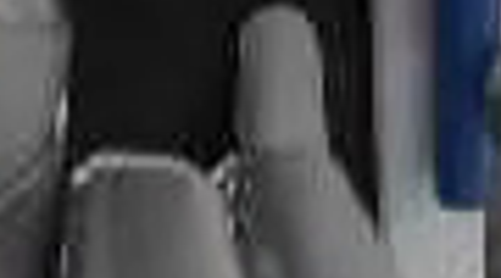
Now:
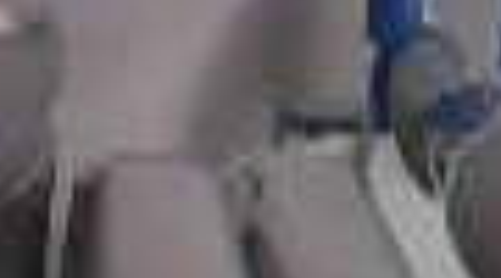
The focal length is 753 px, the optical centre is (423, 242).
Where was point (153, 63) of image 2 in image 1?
out of view
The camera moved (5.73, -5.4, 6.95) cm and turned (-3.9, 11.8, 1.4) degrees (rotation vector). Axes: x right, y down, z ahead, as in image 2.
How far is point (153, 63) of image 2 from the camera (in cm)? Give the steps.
In image 1: out of view, so can't triangulate
Depth ≈ 11.4 cm
